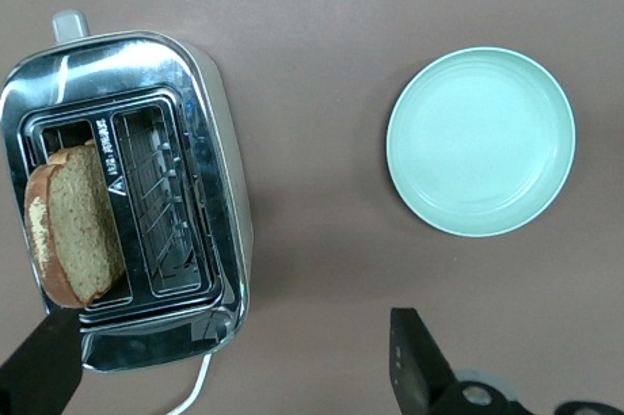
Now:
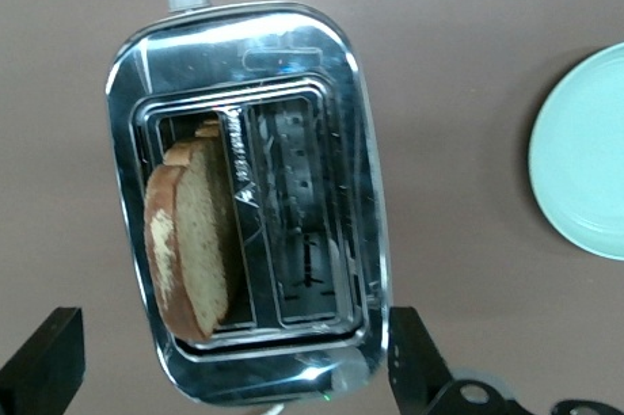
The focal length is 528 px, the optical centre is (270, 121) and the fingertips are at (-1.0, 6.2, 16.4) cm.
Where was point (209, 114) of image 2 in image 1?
[85, 124]
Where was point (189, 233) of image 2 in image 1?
[64, 217]
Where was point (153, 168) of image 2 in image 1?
[36, 168]
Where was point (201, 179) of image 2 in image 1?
[80, 176]
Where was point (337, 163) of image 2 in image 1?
[188, 157]
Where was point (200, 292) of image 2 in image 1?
[76, 265]
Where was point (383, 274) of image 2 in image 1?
[234, 245]
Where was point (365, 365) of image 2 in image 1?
[228, 325]
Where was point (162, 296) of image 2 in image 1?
[40, 267]
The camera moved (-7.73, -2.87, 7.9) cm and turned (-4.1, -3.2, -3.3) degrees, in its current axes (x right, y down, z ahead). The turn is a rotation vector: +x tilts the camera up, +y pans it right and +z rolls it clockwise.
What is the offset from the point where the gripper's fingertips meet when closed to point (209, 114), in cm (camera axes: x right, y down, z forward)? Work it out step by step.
Same point in image 1: (85, 124)
Lens distortion: small
Corrected for the turn = (85, 124) rotated by (4.1, 3.2, 3.3) degrees = (118, 77)
Disparity in x = 118 − 209 = -91 px
Pixels from centre = 118 − 270 = -152 px
Depth = (focal length × move right − pixels from centre × move ahead) ÷ disparity = (528 × (-7.73) − (-152) × 7.9) ÷ (-91) = (-4081.44 − (-1200.8)) ÷ (-91) = -2880.64 ÷ (-91) = 31.7 cm
Right of the camera = (x − centre x) × depth ÷ focal length = (209 − 270) × 31.7 ÷ 528 = -3.7 cm
Down from the camera = (y − centre y) × depth ÷ focal length = (114 − 121) × 31.7 ÷ 528 = -0.4 cm
Offset = (right, down, depth) − fingertips = (-3.7, -0.4, 31.7) − (-1.0, 6.2, 16.4) = (-2.7, -6.6, 15.3) cm
Would the fingertips close on that exact spot? no
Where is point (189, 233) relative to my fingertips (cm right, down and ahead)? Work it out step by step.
Same point in image 1: (64, 217)
Lens distortion: small
Corrected for the turn = (64, 217) rotated by (4.1, 3.2, 3.3) degrees = (95, 166)
Disparity in x = 95 − 189 = -94 px
Pixels from centre = 95 − 270 = -175 px
Depth = (focal length × move right − pixels from centre × move ahead) ÷ disparity = (528 × (-7.73) − (-175) × 7.9) ÷ (-94) = (-4081.44 − (-1382.5)) ÷ (-94) = -2698.94 ÷ (-94) = 28.7 cm
Right of the camera = (x − centre x) × depth ÷ focal length = (189 − 270) × 28.7 ÷ 528 = -4.4 cm
Down from the camera = (y − centre y) × depth ÷ focal length = (233 − 121) × 28.7 ÷ 528 = 6.1 cm
Offset = (right, down, depth) − fingertips = (-4.4, 6.1, 28.7) − (-1.0, 6.2, 16.4) = (-3.4, -0.1, 12.3) cm
Would the fingertips close on that exact spot? no
